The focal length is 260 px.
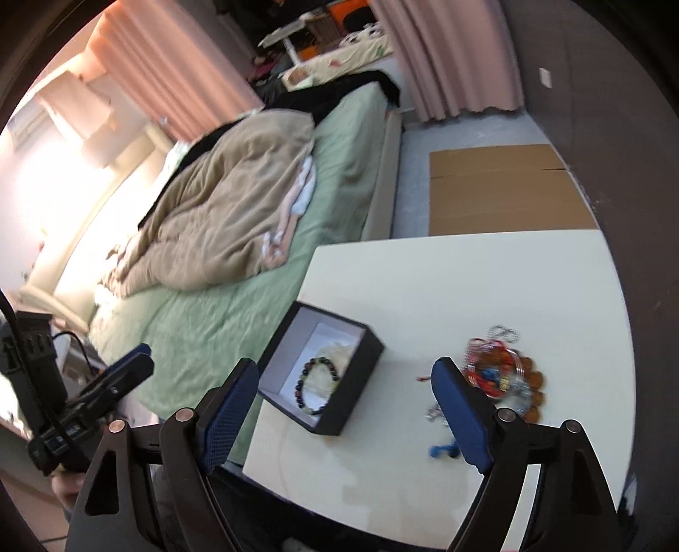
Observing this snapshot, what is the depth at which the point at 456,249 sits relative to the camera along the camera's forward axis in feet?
1.021

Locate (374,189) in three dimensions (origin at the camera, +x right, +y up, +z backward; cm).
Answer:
(9.4, 31.0, -74.3)

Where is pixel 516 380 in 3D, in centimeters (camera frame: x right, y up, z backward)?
(15.8, -8.1, -19.0)

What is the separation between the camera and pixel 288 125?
62.9 centimetres

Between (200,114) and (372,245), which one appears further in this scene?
(200,114)

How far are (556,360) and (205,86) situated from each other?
2.286 m

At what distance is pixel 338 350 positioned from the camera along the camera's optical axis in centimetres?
30.6

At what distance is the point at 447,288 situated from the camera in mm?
291

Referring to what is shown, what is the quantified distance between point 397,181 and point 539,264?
3.419ft

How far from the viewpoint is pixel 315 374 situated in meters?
0.304

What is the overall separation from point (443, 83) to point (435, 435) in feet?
5.282

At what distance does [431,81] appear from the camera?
1.037 m

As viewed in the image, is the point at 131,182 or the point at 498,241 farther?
the point at 131,182

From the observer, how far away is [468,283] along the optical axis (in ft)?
0.922

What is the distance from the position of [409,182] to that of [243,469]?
3.995 feet

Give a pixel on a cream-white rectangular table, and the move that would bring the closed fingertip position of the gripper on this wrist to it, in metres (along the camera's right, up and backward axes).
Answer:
[488, 297], offset (0.161, 0.030, -0.131)

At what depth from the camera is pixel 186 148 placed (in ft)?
3.182

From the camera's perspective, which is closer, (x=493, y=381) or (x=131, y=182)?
(x=493, y=381)
